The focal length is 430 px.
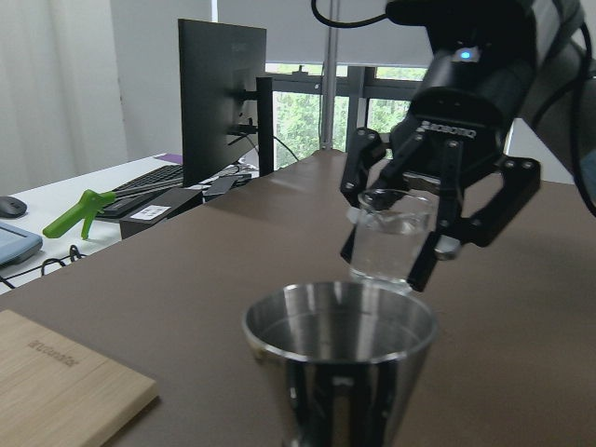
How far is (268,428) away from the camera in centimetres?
37.7

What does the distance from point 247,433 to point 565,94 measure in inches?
15.33

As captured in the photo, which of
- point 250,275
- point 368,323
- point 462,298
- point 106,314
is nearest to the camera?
point 368,323

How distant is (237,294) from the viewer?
1.887 feet

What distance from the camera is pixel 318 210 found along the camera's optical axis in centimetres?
87.4

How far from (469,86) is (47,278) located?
0.585m

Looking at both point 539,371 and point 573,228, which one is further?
point 573,228

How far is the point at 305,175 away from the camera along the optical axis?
1107 mm

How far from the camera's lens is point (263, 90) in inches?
41.23

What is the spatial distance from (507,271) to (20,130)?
2.685 m

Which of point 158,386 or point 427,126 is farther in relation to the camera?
point 158,386

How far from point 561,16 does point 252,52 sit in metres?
0.930

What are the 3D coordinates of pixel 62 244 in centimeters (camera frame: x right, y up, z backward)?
(-50.3, -3.9, -92.4)

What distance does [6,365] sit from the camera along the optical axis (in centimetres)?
41.6

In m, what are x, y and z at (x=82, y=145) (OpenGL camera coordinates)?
(-1.203, 0.447, -2.409)

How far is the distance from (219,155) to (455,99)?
77.8 centimetres

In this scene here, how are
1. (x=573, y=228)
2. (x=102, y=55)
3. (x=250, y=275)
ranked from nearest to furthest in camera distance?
(x=250, y=275) < (x=573, y=228) < (x=102, y=55)

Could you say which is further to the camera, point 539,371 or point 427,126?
point 539,371

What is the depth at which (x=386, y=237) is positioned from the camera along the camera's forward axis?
0.928 feet

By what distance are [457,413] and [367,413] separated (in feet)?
0.950

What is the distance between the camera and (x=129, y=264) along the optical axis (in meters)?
0.646

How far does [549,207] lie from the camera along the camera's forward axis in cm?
91.8

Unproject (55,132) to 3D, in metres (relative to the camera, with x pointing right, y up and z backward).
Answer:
(-1.308, 0.502, -2.325)
